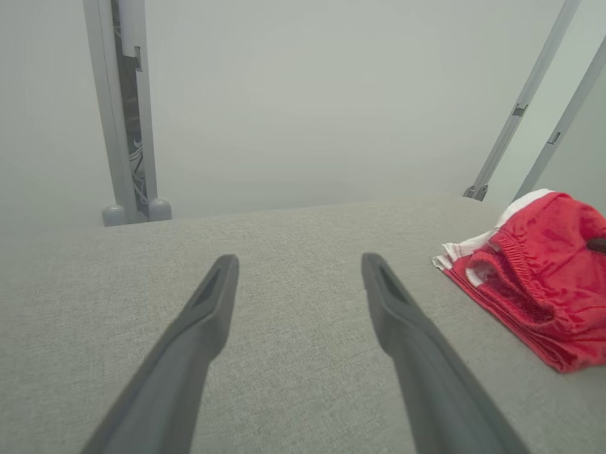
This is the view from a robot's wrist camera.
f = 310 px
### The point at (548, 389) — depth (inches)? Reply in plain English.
Roughly 8.8 inches.

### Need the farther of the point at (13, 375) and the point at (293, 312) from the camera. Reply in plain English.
The point at (293, 312) is further.

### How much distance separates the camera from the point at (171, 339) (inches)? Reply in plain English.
Approximately 2.8 inches.

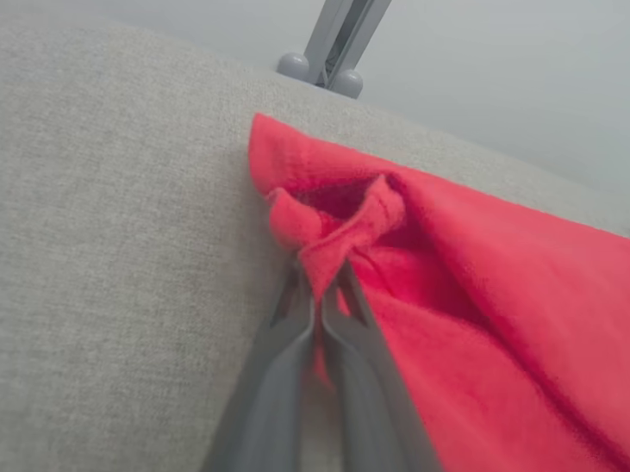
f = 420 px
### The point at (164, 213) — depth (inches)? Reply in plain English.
Roughly 6.5 inches.

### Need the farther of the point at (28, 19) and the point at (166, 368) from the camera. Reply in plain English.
The point at (28, 19) is further.

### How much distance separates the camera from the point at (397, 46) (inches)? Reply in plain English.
Approximately 21.1 inches.

